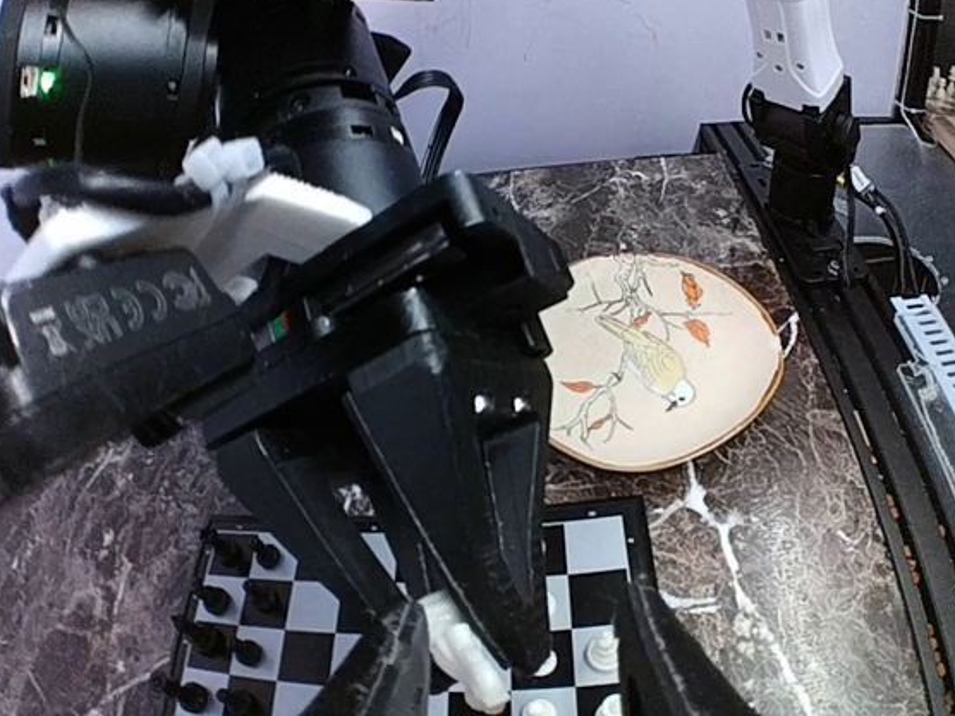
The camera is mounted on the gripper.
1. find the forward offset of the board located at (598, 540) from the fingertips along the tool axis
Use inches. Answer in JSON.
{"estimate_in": 6.4}
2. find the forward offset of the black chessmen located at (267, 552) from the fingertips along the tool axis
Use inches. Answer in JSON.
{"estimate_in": 6.4}
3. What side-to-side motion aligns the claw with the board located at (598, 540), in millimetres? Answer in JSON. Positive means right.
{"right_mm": 45}
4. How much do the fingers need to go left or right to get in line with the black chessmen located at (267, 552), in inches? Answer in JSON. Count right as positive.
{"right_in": -5.9}
